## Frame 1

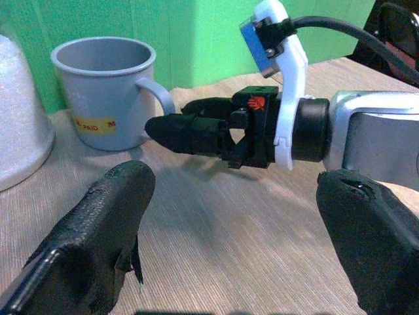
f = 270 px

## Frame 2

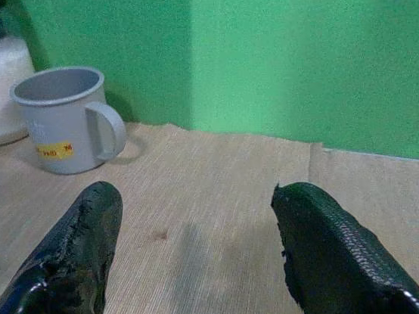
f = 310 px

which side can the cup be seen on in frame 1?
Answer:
left
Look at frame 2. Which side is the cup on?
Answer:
left
